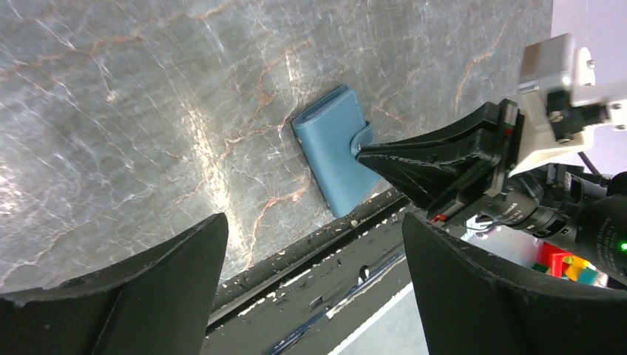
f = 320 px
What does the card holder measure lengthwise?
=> 110 millimeters
